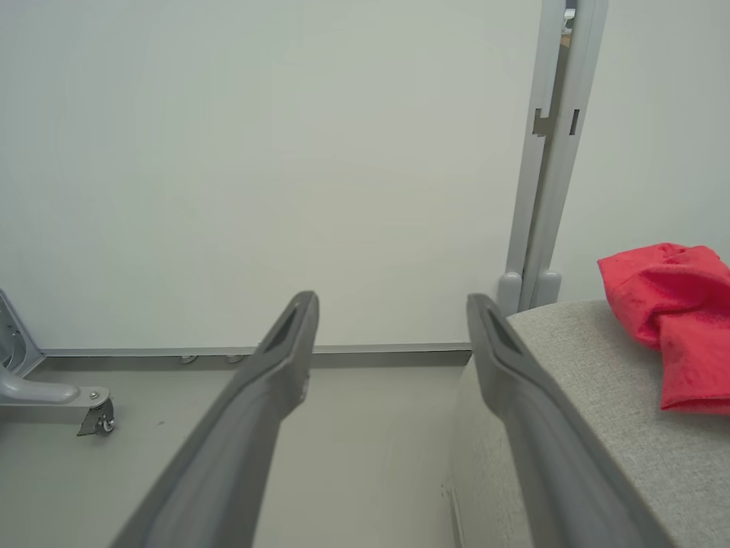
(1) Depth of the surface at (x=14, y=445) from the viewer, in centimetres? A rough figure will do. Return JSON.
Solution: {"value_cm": 69}
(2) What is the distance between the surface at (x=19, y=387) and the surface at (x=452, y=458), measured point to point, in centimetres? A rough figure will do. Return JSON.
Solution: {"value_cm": 81}
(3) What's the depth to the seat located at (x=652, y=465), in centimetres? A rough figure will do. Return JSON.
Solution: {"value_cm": 21}
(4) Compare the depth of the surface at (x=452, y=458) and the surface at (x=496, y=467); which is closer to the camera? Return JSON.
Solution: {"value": "surface at (x=496, y=467)"}
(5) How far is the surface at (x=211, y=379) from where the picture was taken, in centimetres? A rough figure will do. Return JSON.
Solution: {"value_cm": 83}
